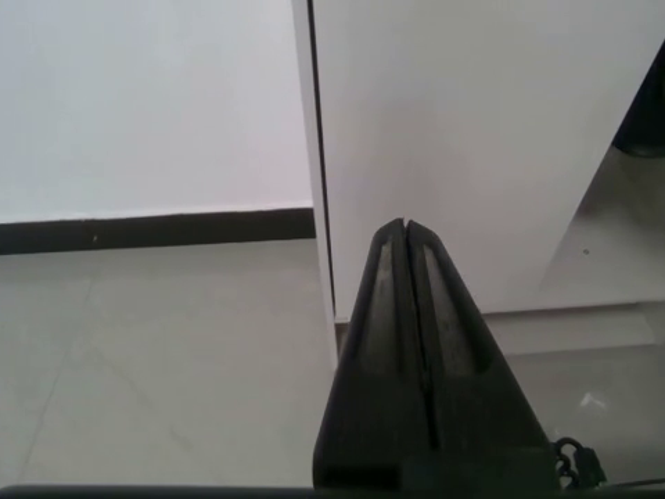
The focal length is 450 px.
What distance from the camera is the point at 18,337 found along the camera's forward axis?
687mm

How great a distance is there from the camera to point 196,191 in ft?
2.299

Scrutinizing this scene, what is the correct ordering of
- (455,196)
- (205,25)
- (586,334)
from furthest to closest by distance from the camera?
(586,334), (205,25), (455,196)

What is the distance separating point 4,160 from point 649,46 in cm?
75.1

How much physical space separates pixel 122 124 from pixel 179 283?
247 mm

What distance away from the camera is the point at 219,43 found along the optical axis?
544mm

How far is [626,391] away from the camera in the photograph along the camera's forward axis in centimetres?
61.1

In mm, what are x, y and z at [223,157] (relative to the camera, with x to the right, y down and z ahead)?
(-152, -131, 658)

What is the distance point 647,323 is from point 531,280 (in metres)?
0.320

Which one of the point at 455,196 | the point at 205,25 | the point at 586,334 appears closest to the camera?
the point at 455,196

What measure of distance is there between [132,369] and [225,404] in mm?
145

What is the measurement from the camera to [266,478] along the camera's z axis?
55.4 cm

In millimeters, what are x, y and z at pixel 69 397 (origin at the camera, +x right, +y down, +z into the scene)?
(-352, 199, 632)

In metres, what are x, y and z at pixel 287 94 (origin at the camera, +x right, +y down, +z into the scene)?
(-0.056, -0.199, 0.591)

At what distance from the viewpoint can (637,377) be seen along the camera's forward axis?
622 mm

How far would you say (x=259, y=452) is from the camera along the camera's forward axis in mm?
578

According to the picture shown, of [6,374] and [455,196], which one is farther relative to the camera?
[6,374]

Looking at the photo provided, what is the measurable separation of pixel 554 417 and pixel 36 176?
79.8 centimetres

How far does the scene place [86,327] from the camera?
0.690 meters

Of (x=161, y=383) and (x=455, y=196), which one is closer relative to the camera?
(x=455, y=196)

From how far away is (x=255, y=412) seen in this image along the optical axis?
0.608 m

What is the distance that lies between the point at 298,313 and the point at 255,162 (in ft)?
0.759
